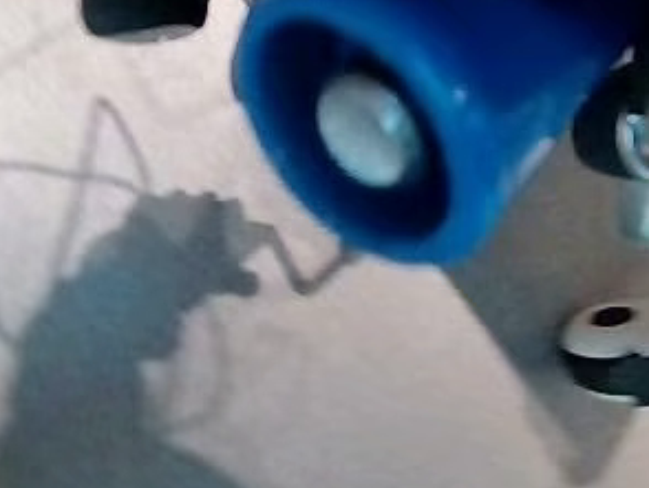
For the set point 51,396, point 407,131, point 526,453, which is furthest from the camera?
point 526,453

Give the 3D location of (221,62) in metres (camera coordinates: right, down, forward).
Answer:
(-0.075, -0.133, 0.503)

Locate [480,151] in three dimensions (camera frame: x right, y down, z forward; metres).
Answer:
(0.015, -0.009, 0.064)

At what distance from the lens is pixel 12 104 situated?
17.64 inches

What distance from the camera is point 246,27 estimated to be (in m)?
0.083

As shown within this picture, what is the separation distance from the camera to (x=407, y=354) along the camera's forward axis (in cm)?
56.2

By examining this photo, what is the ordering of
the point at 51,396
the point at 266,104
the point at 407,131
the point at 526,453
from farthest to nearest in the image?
the point at 526,453 > the point at 51,396 > the point at 266,104 > the point at 407,131

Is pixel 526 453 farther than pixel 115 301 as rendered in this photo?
Yes

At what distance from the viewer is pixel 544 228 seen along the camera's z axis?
0.627 meters

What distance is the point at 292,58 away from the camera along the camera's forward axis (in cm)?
7.8

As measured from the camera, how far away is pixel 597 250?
2.160 ft

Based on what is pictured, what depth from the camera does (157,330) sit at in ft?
1.585

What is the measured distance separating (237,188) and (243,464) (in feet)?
0.640

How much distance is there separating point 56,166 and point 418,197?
1.390ft

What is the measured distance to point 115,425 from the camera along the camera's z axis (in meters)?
0.472

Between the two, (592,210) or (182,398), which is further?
(592,210)

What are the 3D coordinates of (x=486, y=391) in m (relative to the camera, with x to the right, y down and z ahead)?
(0.138, 0.124, 0.594)

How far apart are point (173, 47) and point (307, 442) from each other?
0.995 feet

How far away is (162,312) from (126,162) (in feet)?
0.344

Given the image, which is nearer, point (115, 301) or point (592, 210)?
point (115, 301)

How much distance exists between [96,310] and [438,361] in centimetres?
27.0

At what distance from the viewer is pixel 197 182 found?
49.5 centimetres
